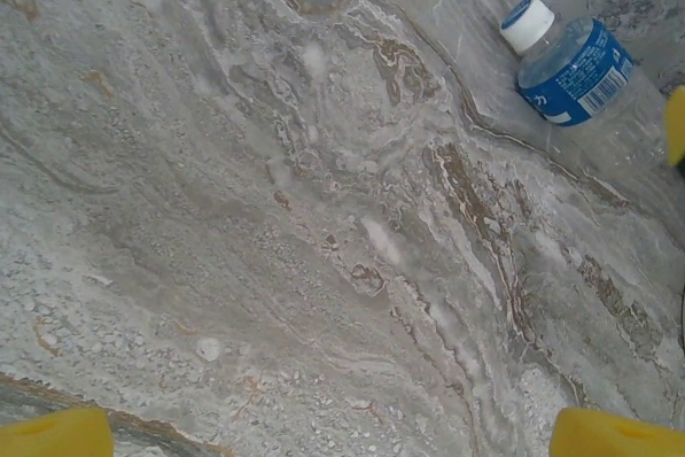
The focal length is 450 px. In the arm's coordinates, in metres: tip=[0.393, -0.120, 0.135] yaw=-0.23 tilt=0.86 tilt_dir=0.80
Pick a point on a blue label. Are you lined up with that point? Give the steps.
Blue label: pixel (594, 77)
Spot straight below the gripper: (189, 409)
Offset right in the image ≈ 0.243 m
Offset up in the image ≈ 0.214 m
Image right, in the arm's axes = (cos(yaw), sin(yaw)) = (cos(-0.23), sin(-0.23)) = (0.974, -0.228)
Image up, in the arm's axes = (-sin(yaw), cos(yaw)) = (0.228, 0.974)
Move = offset right × image right + offset up × image up = 0.243 × (0.974, -0.228) + 0.214 × (0.228, 0.974) = (0.285, 0.153) m
Target = tip + move = (0.393, -0.120) + (0.285, 0.153) = (0.678, 0.033) m
Length of the move = √(0.285² + 0.153²) = 0.323 m
Lined up (within 0.02 m)? 0.323 ≥ 0.02, so no
